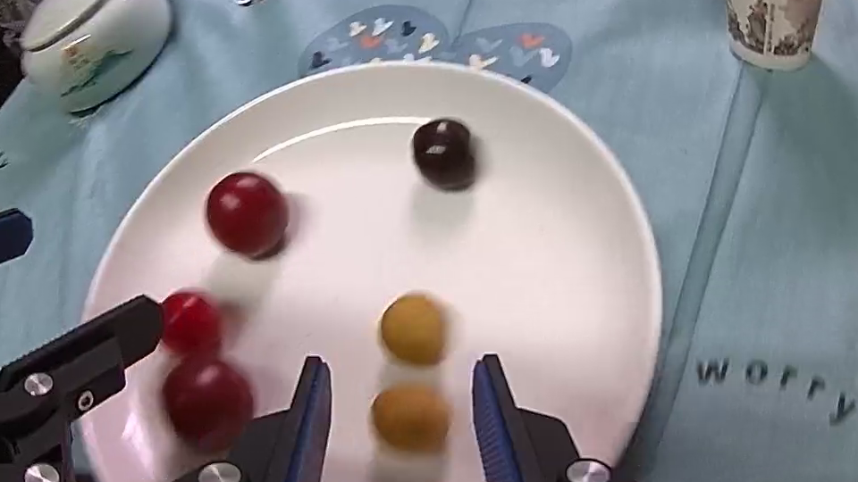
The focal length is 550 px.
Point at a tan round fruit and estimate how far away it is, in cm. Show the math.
Position in the image: (408, 414)
Endpoints: (372, 418), (450, 418)
Span in pixels = 450 - 372 = 78 px
True span ≈ 2.7 cm
Depth = focal length × true span / span in pixels = 550 × 2.7 / 78 = 19.0 cm
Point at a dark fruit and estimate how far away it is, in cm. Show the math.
Position in the image: (244, 204)
Endpoints: (208, 199), (286, 227)
Span in pixels = √((286 - 208)² + (227 - 199)²) = 83 px
True span ≈ 3.9 cm
Depth = focal length × true span / span in pixels = 550 × 3.9 / 83 = 25.8 cm
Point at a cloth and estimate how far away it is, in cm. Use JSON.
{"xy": [825, 329], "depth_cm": 17.3}
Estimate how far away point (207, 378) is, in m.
0.195
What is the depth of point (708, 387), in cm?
18.1
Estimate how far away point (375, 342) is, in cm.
22.5
